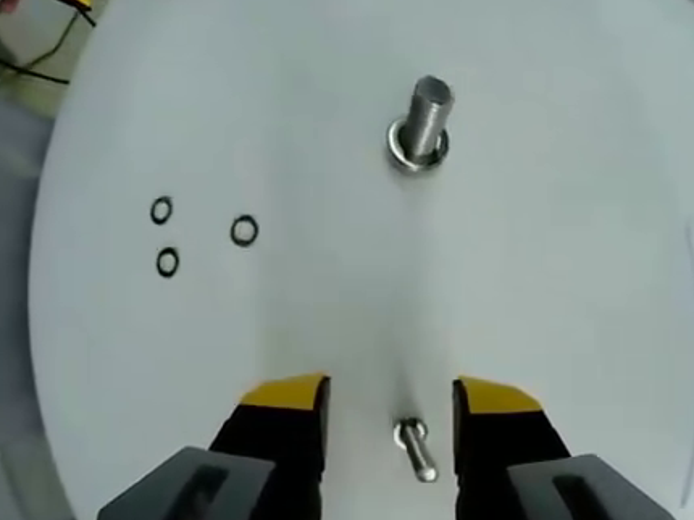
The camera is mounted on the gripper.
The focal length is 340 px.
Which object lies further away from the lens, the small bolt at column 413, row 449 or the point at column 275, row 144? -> point at column 275, row 144
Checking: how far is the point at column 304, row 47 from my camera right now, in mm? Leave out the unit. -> 218
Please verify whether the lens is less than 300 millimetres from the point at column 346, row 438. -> Yep.
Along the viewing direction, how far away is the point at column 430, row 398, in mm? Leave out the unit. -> 179
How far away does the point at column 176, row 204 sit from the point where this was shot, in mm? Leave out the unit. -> 202
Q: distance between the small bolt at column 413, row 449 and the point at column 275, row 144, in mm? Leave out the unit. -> 200
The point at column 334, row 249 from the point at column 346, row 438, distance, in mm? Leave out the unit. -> 109
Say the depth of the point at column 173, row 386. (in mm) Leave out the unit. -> 184
